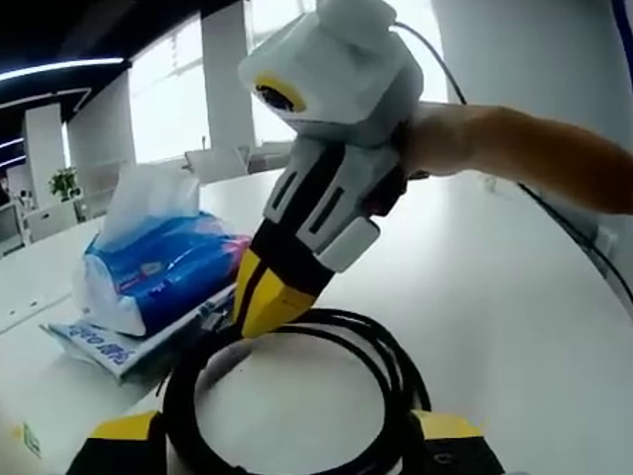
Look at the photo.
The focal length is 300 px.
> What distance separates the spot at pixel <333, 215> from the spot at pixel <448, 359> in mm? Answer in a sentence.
The segment joining the spot at pixel <333, 215> and the spot at pixel <448, 359> has a length of 112 mm.
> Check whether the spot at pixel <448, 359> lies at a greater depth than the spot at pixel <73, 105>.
no
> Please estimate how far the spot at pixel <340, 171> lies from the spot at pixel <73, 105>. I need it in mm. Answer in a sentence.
A string stretched from the spot at pixel <340, 171> to the spot at pixel <73, 105> would measure 6882 mm.
